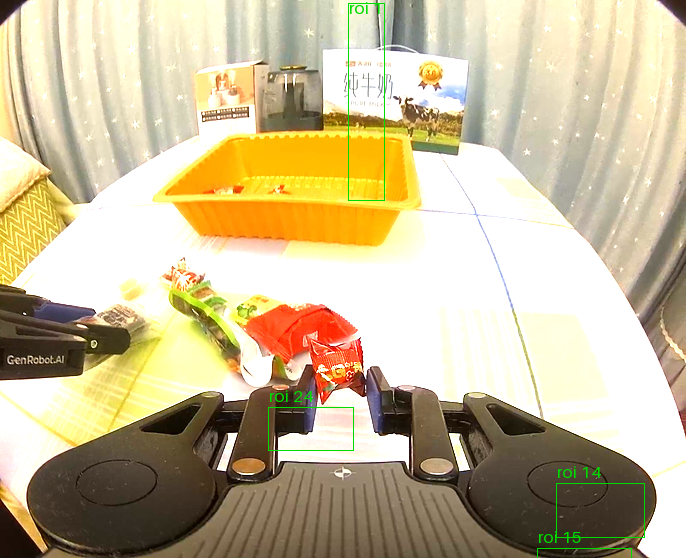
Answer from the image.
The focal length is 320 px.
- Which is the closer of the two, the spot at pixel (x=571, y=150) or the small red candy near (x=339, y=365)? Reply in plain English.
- Looking at the spot at pixel (x=571, y=150) and the small red candy near (x=339, y=365), the camera sits closer to the small red candy near (x=339, y=365).
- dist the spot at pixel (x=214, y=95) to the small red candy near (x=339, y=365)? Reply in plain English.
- In the real scene, the spot at pixel (x=214, y=95) and the small red candy near (x=339, y=365) are separated by 0.646 m, point to point.
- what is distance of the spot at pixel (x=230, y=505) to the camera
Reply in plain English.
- The spot at pixel (x=230, y=505) is at a depth of 0.044 m.
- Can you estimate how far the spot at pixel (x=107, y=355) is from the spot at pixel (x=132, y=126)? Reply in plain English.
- Measured point to point, the spot at pixel (x=132, y=126) and the spot at pixel (x=107, y=355) are 1.007 m apart.
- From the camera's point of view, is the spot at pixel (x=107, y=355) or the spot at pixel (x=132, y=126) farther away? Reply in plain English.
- Out of the spot at pixel (x=132, y=126) and the spot at pixel (x=107, y=355), the one further from the camera is the spot at pixel (x=132, y=126).
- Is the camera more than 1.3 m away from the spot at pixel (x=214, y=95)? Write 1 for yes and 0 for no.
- 0
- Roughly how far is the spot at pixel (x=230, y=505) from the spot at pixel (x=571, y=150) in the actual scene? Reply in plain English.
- Taking depth into account, the spot at pixel (x=230, y=505) and the spot at pixel (x=571, y=150) are 1.043 m apart.
